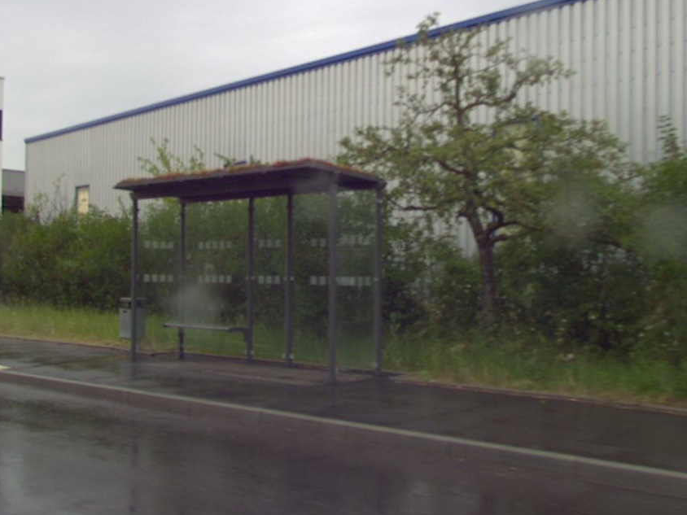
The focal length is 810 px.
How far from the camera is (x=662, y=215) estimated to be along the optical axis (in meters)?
10.3

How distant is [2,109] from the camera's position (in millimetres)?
42988

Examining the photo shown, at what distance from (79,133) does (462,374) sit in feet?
65.0

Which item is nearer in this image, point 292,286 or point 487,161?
point 487,161

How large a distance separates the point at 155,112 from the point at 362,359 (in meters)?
14.1

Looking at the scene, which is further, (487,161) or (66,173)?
(66,173)

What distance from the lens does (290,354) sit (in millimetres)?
12060

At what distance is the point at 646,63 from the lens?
13267mm

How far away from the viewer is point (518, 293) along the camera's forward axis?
11344mm

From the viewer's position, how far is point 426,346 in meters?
12.0

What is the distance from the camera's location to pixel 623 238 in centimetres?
967

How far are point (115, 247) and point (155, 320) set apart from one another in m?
3.11

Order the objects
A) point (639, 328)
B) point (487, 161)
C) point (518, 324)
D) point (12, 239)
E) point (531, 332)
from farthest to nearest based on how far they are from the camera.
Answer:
1. point (12, 239)
2. point (518, 324)
3. point (531, 332)
4. point (639, 328)
5. point (487, 161)

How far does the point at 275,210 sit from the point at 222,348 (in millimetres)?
2339

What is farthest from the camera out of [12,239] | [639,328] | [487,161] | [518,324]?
[12,239]

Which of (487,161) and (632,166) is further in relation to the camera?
(632,166)

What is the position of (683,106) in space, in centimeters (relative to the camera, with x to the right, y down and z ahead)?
(514, -224, 1288)

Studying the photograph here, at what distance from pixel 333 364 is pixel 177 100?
42.9ft

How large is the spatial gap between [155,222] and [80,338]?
4.99m

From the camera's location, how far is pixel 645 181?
10.9 meters

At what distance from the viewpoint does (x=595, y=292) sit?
1091cm

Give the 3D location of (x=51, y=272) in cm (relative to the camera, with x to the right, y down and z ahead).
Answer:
(-727, 37, 1965)

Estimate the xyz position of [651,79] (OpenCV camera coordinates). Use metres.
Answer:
(4.78, -2.72, 13.17)
